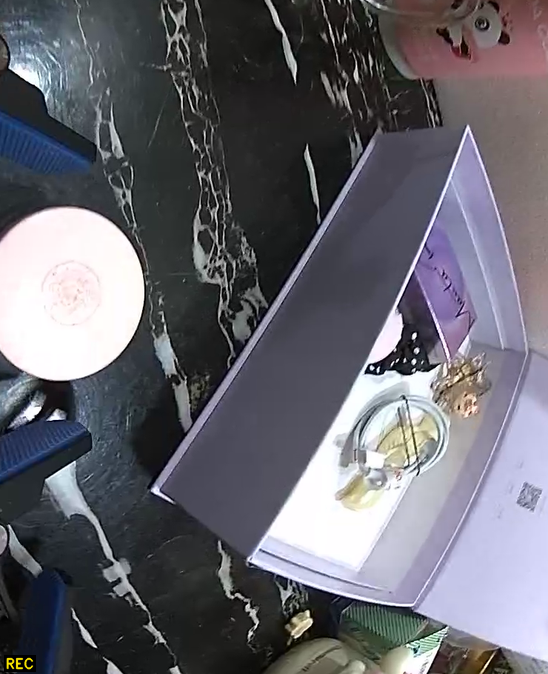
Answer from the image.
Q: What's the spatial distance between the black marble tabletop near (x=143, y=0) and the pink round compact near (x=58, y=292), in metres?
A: 0.117
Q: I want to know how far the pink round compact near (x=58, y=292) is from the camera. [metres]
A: 0.115
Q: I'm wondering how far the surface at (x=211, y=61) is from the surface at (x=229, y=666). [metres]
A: 0.340
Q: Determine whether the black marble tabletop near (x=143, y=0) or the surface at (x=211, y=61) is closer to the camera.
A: black marble tabletop near (x=143, y=0)
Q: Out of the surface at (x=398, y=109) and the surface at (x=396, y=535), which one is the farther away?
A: surface at (x=396, y=535)
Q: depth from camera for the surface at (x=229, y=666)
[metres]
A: 0.243
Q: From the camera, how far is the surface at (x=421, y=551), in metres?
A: 0.299
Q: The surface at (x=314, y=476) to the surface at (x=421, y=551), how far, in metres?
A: 0.132
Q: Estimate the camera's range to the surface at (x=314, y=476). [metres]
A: 0.246
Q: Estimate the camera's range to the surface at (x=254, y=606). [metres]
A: 0.242
